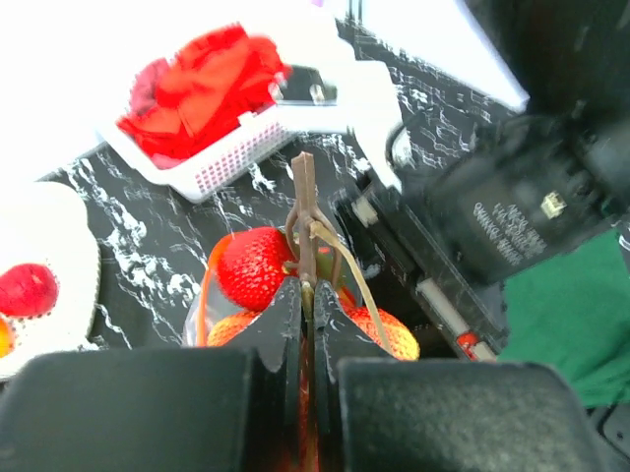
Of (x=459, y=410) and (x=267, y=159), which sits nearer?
(x=459, y=410)

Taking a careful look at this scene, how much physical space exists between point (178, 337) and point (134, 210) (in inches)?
8.66

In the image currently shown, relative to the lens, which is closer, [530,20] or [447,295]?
[530,20]

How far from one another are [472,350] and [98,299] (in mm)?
481

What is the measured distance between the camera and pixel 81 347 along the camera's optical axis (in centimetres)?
46.0

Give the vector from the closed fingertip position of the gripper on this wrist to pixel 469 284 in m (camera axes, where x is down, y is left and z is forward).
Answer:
(-0.001, -0.064, 0.007)

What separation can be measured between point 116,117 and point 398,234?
57.5cm

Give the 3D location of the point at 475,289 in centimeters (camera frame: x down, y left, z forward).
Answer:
(2.1, -6.6, 15.7)

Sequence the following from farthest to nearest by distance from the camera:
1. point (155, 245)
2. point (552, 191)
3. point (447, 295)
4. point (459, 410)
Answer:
point (155, 245)
point (447, 295)
point (552, 191)
point (459, 410)

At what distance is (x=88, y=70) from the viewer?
1.841 ft

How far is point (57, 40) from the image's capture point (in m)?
0.514

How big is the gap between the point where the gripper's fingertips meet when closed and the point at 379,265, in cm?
4.6

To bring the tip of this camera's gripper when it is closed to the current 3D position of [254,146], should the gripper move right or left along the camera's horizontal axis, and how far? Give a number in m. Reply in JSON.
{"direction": "left", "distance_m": 0.085}

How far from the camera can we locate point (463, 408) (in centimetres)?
3.1

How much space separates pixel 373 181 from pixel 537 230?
0.065 m

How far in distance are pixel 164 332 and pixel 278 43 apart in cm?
50.2

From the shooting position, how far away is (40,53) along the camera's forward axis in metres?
0.511

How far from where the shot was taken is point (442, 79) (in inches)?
26.53

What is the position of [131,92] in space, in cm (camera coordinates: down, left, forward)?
(-23.1, 29.1, 59.9)

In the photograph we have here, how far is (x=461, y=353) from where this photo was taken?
0.168m

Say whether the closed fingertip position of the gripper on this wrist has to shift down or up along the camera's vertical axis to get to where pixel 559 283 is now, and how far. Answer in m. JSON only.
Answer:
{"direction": "down", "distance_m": 0.032}

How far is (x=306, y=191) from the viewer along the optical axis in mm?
129

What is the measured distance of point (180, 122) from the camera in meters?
0.536

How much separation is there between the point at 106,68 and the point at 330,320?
64.1cm

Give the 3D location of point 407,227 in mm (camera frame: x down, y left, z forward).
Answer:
(-5, -36, 152)

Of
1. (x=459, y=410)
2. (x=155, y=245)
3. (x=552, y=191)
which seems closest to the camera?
(x=459, y=410)

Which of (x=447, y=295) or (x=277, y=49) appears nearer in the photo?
(x=447, y=295)
